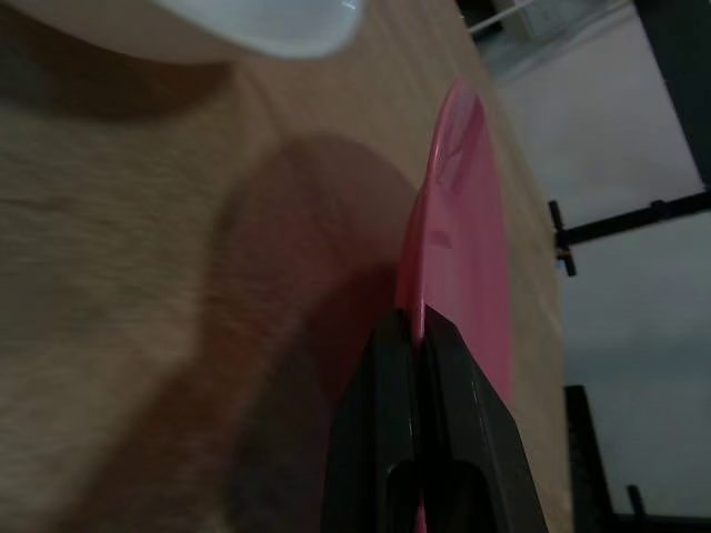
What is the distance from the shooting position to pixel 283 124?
0.20 meters

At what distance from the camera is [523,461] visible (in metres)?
0.07

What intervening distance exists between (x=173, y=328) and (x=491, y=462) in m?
0.09

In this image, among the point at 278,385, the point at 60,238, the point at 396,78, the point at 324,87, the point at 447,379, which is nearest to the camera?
the point at 447,379

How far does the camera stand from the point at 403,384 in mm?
76

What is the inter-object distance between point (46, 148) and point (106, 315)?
4.3cm

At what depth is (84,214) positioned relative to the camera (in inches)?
4.39

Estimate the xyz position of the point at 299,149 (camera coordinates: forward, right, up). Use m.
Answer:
(0.199, -0.026, 0.049)

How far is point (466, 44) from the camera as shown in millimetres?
533

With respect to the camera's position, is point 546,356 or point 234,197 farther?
point 546,356

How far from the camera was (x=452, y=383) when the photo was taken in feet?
0.25

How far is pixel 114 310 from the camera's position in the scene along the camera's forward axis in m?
0.11

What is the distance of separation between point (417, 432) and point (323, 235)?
0.437 ft

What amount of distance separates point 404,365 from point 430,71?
0.37 meters

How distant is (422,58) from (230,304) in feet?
1.07

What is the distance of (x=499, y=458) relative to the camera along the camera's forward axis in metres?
0.07

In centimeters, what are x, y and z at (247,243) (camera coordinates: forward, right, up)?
(15.5, -3.8, 0.6)

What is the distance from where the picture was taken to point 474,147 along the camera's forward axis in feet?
0.73

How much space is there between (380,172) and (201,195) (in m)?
0.13

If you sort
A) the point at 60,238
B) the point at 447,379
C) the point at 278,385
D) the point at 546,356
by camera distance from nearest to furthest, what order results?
the point at 447,379
the point at 60,238
the point at 278,385
the point at 546,356

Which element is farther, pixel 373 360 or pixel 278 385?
pixel 278 385

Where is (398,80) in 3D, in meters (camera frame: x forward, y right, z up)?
(0.328, 0.029, 0.131)

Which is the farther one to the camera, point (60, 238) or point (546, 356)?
point (546, 356)
